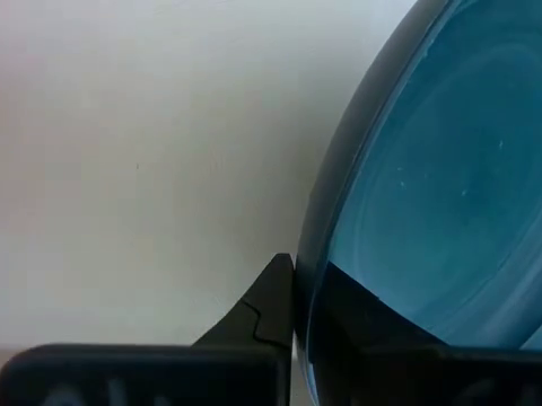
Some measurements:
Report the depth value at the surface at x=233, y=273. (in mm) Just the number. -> 152
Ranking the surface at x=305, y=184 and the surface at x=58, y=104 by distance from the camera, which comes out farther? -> surface at x=305, y=184
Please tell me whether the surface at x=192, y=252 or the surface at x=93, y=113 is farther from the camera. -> surface at x=192, y=252
